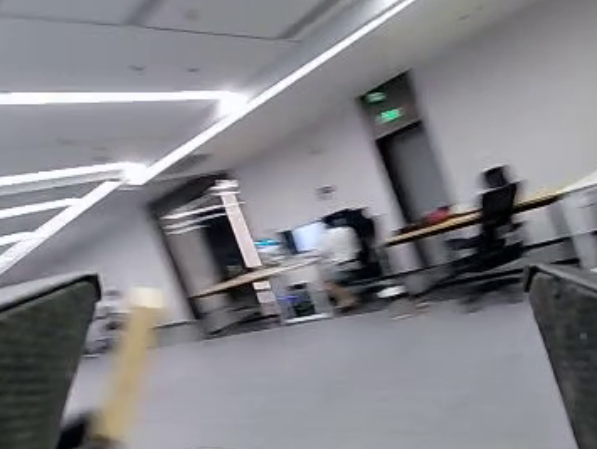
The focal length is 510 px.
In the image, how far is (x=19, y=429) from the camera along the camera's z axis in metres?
0.074

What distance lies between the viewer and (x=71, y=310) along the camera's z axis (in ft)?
0.285

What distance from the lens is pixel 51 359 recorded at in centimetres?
8.1

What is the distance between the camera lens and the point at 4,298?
7.4 cm

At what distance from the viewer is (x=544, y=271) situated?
8.8 cm
